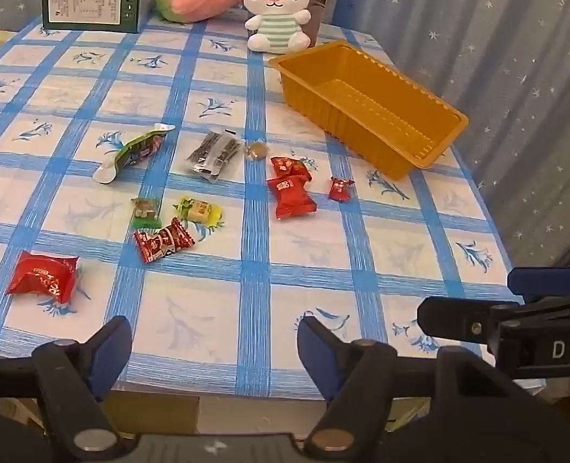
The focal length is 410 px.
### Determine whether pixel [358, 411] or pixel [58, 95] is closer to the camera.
pixel [358, 411]

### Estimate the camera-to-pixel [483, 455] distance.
approximately 5.5 cm

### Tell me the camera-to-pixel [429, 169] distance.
approximately 59.8 cm

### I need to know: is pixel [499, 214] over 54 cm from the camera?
yes

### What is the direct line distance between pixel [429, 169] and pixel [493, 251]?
approximately 16.3 cm

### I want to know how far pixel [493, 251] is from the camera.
approximately 51.2 cm

